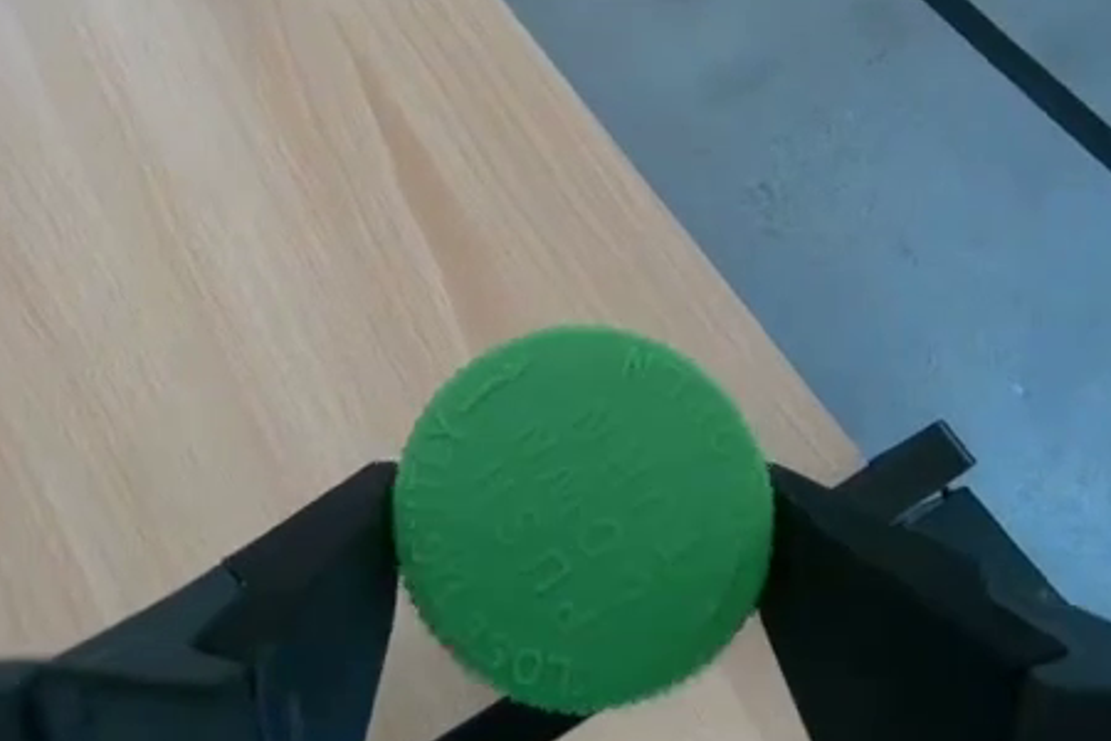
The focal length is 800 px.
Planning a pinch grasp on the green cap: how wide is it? 0.042 m
